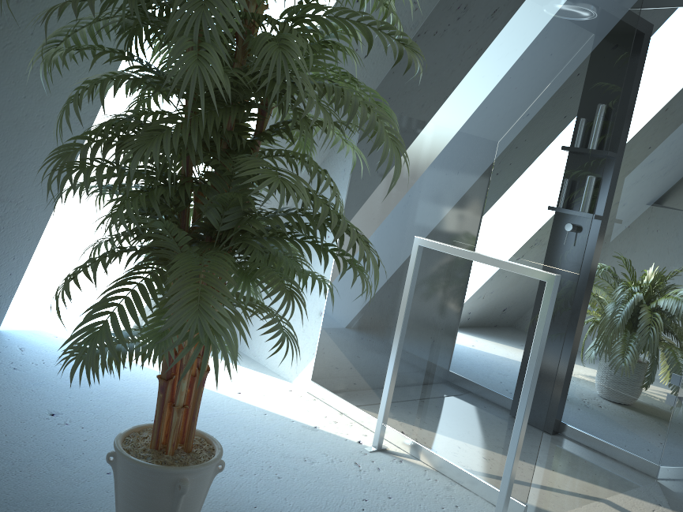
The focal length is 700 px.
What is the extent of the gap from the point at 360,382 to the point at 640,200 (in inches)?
59.9

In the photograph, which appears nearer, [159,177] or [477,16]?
[159,177]

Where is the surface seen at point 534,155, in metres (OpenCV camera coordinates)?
(0.68, -0.35, 2.45)

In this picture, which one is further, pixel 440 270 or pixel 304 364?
pixel 304 364

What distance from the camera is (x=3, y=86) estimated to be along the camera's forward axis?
2.36m

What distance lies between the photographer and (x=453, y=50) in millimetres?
2765

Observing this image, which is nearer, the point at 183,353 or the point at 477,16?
the point at 183,353

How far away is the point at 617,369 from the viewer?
3.23 metres

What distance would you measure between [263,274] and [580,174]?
1.26 m

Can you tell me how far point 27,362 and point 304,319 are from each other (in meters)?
1.23

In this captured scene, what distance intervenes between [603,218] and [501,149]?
97 centimetres

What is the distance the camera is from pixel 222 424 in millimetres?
2744

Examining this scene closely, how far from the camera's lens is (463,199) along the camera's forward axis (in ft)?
8.80

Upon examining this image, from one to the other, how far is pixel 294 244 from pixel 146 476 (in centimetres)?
70

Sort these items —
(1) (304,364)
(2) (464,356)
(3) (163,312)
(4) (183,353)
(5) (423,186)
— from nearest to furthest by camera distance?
(4) (183,353), (3) (163,312), (2) (464,356), (5) (423,186), (1) (304,364)

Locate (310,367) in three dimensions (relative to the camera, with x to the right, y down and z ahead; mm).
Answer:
(-145, 524, 3310)

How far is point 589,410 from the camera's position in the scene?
332cm

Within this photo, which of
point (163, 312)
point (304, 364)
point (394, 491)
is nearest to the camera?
point (163, 312)

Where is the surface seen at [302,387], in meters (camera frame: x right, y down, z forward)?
(-0.18, 0.63, 3.34)

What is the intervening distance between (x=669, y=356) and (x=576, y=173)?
1205mm

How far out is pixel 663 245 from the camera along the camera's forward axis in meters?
3.10

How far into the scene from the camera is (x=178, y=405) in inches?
71.0

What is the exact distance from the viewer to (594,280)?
10.9ft
